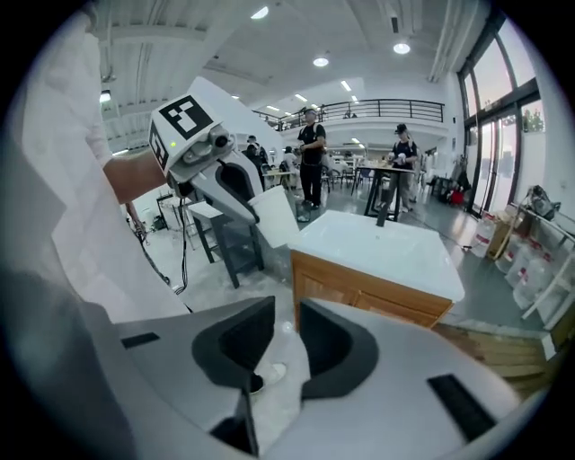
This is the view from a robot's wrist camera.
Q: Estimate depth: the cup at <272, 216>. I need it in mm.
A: Roughly 196 mm.
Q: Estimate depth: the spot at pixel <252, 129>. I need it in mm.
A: Roughly 3757 mm.
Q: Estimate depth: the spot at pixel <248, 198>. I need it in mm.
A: Roughly 198 mm.
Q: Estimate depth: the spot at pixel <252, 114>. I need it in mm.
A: Roughly 3622 mm.
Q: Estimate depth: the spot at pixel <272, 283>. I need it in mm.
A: Roughly 1286 mm.
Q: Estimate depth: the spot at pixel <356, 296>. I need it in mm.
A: Roughly 408 mm.
